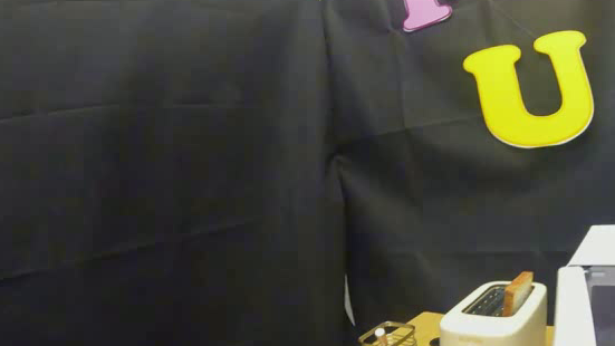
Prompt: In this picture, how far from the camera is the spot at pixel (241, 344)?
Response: approximately 784 mm

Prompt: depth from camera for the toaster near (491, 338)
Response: approximately 340 mm

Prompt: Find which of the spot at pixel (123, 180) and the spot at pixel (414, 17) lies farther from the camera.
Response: the spot at pixel (414, 17)

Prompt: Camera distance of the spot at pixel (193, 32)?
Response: approximately 883 mm

